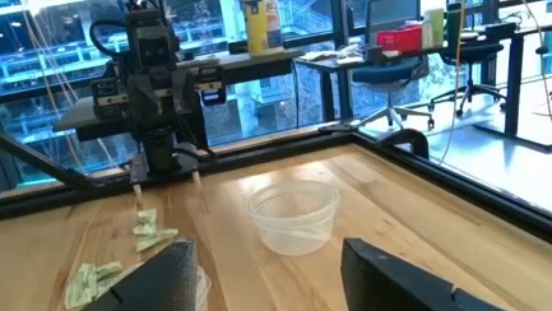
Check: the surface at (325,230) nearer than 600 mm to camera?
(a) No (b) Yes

b

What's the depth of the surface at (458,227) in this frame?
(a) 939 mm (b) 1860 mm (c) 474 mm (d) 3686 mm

c

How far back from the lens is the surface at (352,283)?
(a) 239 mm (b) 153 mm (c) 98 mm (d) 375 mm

c

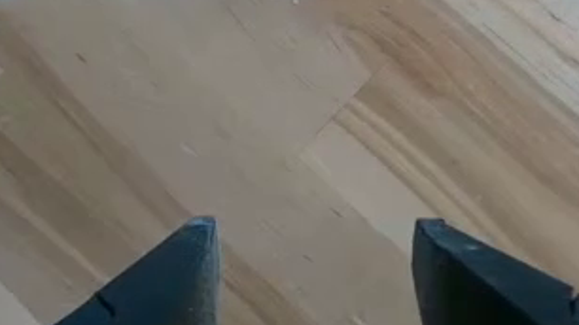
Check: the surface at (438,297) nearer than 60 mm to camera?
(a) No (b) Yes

a

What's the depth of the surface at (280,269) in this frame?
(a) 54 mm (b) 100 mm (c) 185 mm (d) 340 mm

c

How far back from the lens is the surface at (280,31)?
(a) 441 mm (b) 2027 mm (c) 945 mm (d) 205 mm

d

